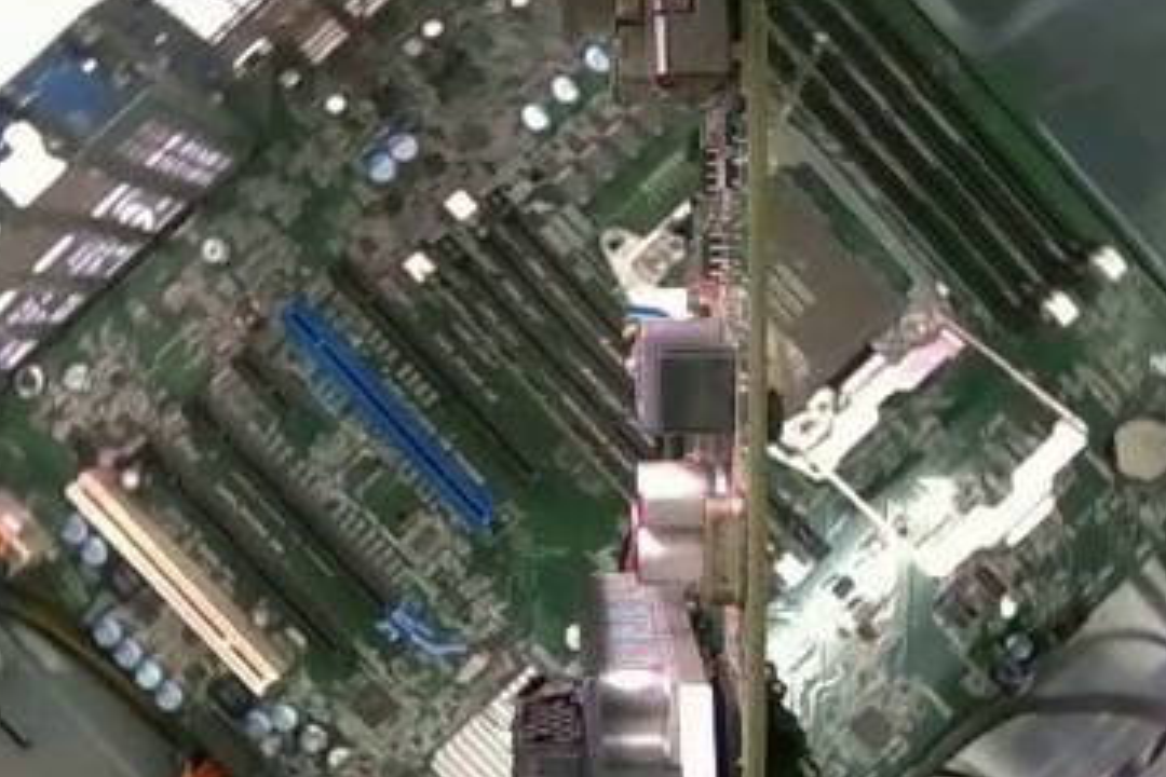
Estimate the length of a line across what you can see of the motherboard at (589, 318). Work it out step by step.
Real size: about 31.6 cm
Opposite edges: (166, 712), (918, 13)
Apparent size = sqrt((918 - 166)^2 + (712 - 13)^2) = 1027 px
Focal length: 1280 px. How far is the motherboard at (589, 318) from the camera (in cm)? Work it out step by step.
Depth = focal length * real size / apparent size = 1280 * 31.6 / 1027 = 39.4 cm
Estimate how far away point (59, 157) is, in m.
0.286
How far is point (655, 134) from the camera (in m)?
0.393
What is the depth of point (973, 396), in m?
0.398
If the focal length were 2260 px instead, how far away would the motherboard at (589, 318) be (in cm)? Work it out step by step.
Depth = focal length * real size / apparent size = 2260 * 31.6 / 1027 = 69.5 cm
